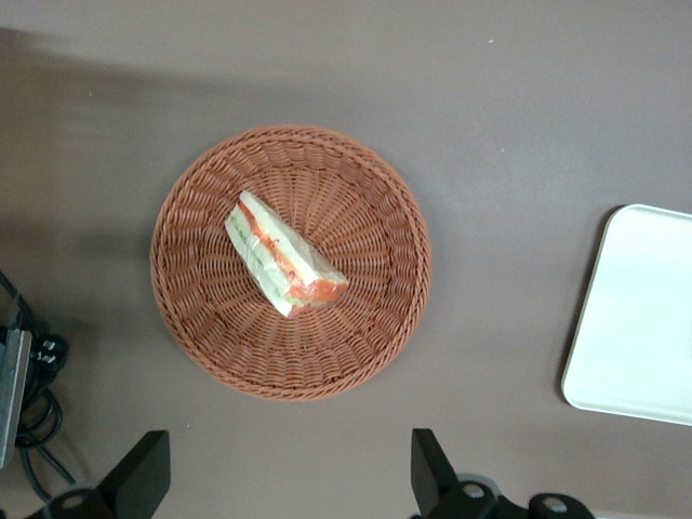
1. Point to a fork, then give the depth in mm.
no fork visible
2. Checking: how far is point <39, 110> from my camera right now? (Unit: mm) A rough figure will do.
452
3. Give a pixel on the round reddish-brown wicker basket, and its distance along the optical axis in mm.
<205, 323>, 474 millimetres
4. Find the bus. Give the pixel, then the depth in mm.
bus not visible
